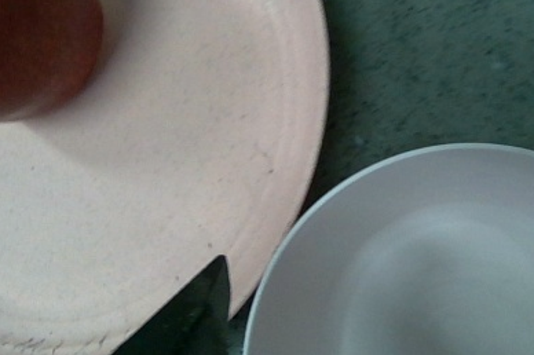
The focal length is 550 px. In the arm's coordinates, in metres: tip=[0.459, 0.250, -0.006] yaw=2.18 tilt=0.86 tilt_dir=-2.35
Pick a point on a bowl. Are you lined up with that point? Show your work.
Bowl: at (449, 321)
Where the gripper would land if lowered straight down: (416, 295)
Offset right in the image: about 0.011 m
Offset up in the image: about -0.007 m
Image right, in the arm's axes = (cos(yaw), sin(yaw)) = (cos(2.18), sin(2.18)) = (-0.572, 0.820)
Image up, in the arm's axes = (-sin(yaw), cos(yaw)) = (-0.820, -0.572)
Move = offset right * image right + offset up * image up = 0.011 * (-0.572, 0.820) + (-0.007) * (-0.820, -0.572) = (-0.001, 0.013) m
Goal = tip + move = (0.459, 0.250) + (-0.001, 0.013) = (0.458, 0.263) m
Distance to move = sqrt((-0.001)^2 + 0.013^2) = 0.013 m
Lined up (within 0.02 m)? 0.013 < 0.02, so yes
